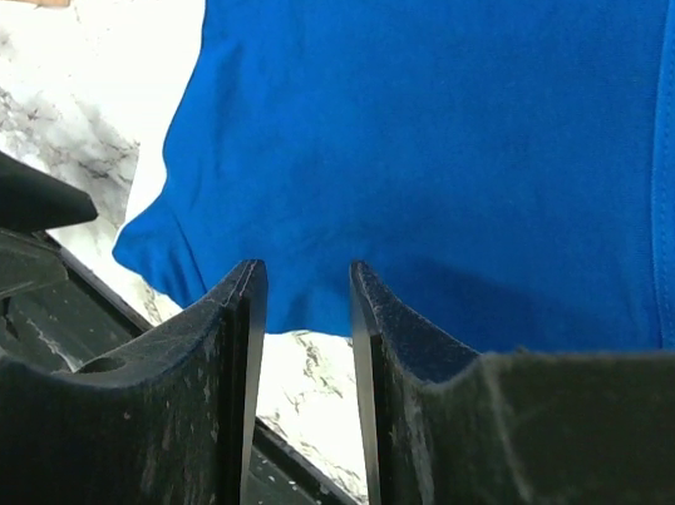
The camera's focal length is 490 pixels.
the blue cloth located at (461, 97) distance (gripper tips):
70mm
